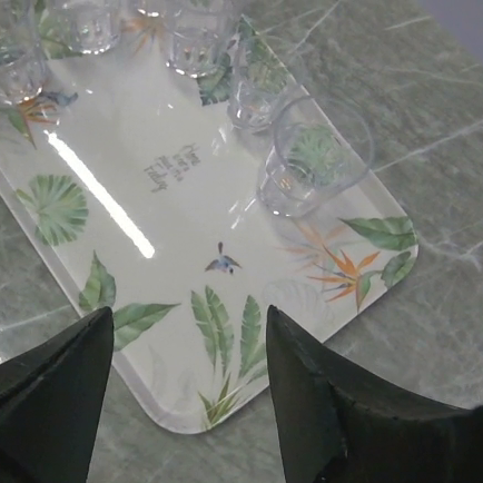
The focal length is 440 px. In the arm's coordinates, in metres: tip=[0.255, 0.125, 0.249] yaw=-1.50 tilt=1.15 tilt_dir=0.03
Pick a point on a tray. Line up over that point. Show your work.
Tray: pixel (124, 171)
Spot straight below the gripper: (171, 360)
Error right in the picture ~ -0.049 m
Error up in the picture ~ 0.173 m
Picture right, in the arm's axes = (cos(yaw), sin(yaw)) = (cos(-1.50), sin(-1.50)) = (0.071, -0.997)
Picture up, in the arm's axes = (-sin(yaw), cos(yaw)) = (0.997, 0.071)
Move = error right * picture right + error up * picture up = -0.049 * (0.071, -0.997) + 0.173 * (0.997, 0.071) = (0.169, 0.061) m
Goal = tip + move = (0.255, 0.125) + (0.169, 0.061) = (0.424, 0.186) m
Length of the move = sqrt(0.169**2 + 0.061**2) = 0.180 m
Lined up already (within 0.02 m)? 0.180 >= 0.02, so no
